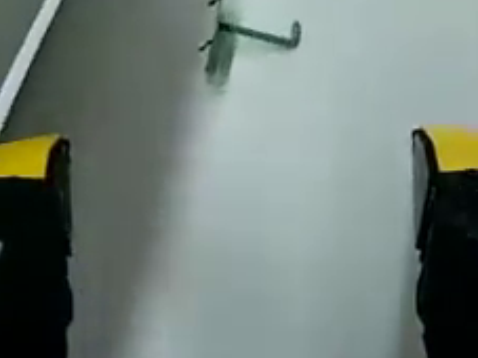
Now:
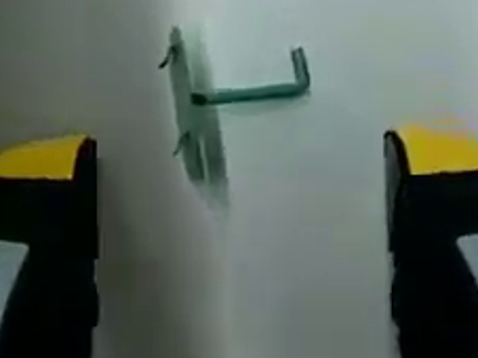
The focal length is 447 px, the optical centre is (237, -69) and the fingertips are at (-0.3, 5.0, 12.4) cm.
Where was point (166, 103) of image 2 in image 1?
[204, 27]
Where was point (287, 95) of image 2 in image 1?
[283, 45]
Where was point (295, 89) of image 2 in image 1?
[289, 43]
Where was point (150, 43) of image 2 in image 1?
out of view
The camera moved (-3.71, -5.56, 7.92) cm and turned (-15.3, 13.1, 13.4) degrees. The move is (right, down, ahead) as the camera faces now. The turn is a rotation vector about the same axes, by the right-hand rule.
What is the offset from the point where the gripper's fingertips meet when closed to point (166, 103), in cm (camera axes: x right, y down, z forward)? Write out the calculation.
In image 1: (204, 27)
Lens distortion: large, but it mostly cancels out here
Without the rotation = (204, 27) rotated by (15.3, -13.1, -13.4) degrees = (110, -75)
Shift in y = -75 - 103 = -178 px
Pixels from centre = -75 - (-69) = -6 px
Depth = (focal length * move down - pixels from centre * move ahead) / shift = (447 * (-5.56) - (-6) * 7.92) / (-178) = (-2485.32 - (-47.52)) / (-178) = -2437.8 / (-178) = 13.7 cm
Right of the camera: about -2.3 cm
Down from the camera: about 5.6 cm
From the fingertips = (right, down, depth) - fingertips = (-2.3, 5.6, 13.7) - (-0.3, 5.0, 12.4) = (-2.0, 0.6, 1.3) cm
Would closing now pinch that exact spot? maybe
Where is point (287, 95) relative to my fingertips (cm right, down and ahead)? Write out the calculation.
In image 1: (283, 45)
Lens distortion: small
Without the rotation = (283, 45) rotated by (15.3, -13.1, -13.4) degrees = (192, -78)
Shift in y = -78 - 95 = -173 px
Pixels from centre = -78 - (-69) = -9 px
Depth = (focal length * move down - pixels from centre * move ahead) / shift = (447 * (-5.56) - (-9) * 7.92) / (-173) = (-2485.32 - (-71.28)) / (-173) = -2414.04 / (-173) = 14.0 cm
Right of the camera: about 1.6 cm
Down from the camera: about 5.4 cm
From the fingertips = (right, down, depth) - fingertips = (1.6, 5.4, 14.0) - (-0.3, 5.0, 12.4) = (1.9, 0.4, 1.6) cm
Would closing now pinch that exact spot? no
